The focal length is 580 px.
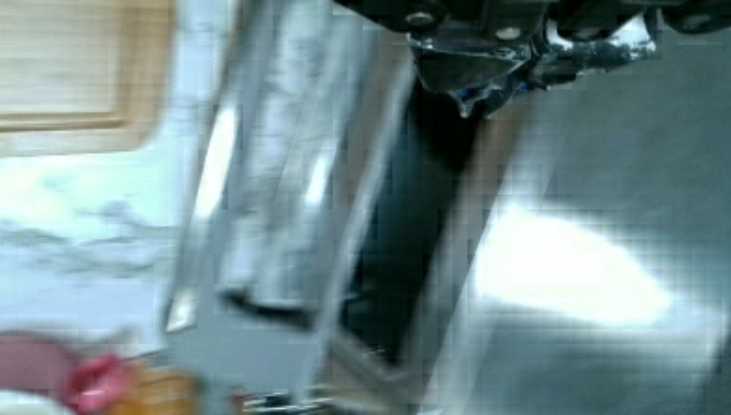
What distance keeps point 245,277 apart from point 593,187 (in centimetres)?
25.2

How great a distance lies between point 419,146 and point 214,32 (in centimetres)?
15.4

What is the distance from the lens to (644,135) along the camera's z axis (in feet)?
0.86

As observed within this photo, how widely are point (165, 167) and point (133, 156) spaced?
0.79 inches

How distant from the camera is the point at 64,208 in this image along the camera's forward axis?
361mm

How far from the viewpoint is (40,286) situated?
1.204 ft

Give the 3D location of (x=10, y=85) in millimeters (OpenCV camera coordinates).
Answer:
(-194, -67, 319)

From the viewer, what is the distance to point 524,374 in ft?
0.89

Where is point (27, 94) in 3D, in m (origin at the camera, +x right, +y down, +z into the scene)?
(-0.187, -0.062, 0.323)

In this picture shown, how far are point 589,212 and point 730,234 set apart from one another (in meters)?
0.10

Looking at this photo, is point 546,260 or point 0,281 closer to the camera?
point 546,260

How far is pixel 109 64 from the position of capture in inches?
13.24

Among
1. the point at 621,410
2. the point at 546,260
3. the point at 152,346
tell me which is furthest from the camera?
the point at 152,346

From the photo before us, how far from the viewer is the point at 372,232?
409 mm

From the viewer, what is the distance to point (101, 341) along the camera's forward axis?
15.38 inches

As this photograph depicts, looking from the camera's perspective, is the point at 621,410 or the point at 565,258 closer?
the point at 565,258

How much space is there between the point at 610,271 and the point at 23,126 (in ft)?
1.05

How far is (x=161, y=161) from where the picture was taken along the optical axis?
375 mm

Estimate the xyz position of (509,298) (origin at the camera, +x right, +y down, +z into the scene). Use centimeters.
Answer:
(6.4, 4.0, 25.5)

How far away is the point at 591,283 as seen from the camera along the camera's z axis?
0.27 meters

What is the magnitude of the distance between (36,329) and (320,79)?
24.5 centimetres

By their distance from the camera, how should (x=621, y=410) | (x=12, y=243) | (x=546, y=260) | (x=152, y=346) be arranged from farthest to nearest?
1. (x=152, y=346)
2. (x=12, y=243)
3. (x=621, y=410)
4. (x=546, y=260)

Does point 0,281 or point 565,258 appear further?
point 0,281
